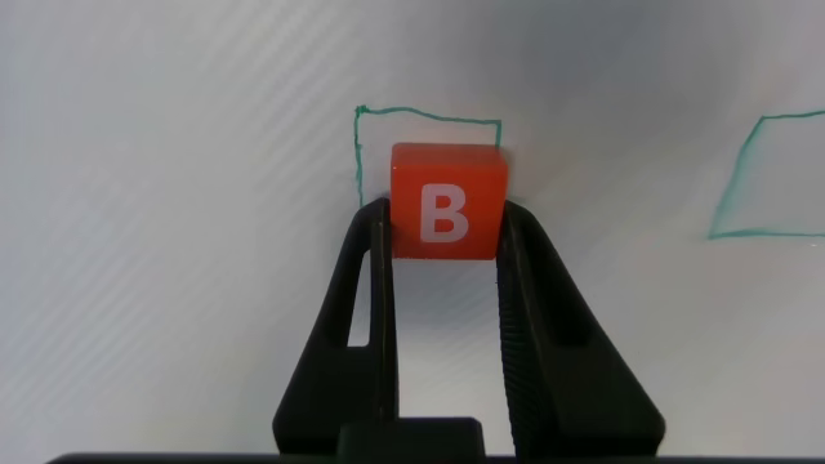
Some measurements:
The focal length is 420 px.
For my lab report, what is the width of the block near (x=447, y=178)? 0.029 metres
